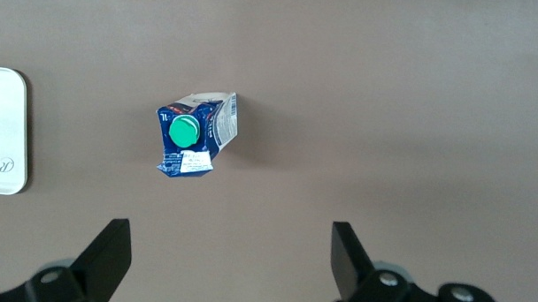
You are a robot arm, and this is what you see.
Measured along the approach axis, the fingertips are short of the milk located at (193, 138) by twenty centimetres.
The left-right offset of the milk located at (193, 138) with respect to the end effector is six centimetres to the left.
